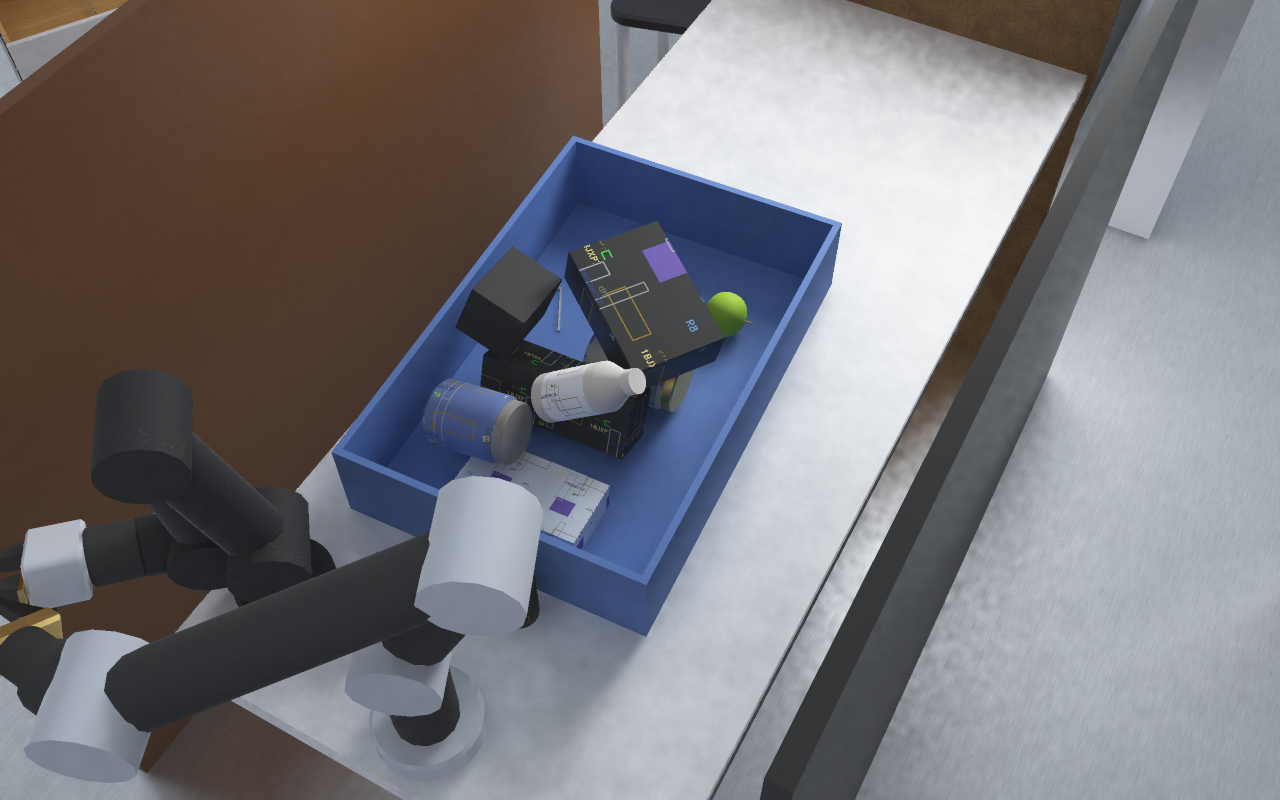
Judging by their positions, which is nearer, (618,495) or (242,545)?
(242,545)

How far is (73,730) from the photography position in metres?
1.057

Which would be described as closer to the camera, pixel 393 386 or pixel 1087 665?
pixel 393 386

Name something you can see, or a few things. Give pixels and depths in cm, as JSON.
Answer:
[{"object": "jar", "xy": [477, 422], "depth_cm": 148.7}]

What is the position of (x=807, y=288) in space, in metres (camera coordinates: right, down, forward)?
(0.212, -0.141, 1.617)

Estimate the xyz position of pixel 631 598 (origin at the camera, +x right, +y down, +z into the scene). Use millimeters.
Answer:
(-9, 217, 1394)

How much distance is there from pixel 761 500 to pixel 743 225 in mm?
412

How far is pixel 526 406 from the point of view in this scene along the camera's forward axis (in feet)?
4.977

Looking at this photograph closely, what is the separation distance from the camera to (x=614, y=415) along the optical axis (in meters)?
1.541

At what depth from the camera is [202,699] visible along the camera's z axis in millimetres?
1082

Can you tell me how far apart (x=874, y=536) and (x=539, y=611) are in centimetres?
105.8

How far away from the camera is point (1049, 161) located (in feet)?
7.235

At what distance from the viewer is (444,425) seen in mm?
1504

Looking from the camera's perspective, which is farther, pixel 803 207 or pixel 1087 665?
pixel 1087 665

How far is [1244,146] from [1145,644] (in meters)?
1.403

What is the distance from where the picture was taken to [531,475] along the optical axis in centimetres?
153.2

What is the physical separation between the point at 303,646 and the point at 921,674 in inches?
55.09

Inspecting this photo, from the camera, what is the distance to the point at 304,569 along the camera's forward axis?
1.366 m
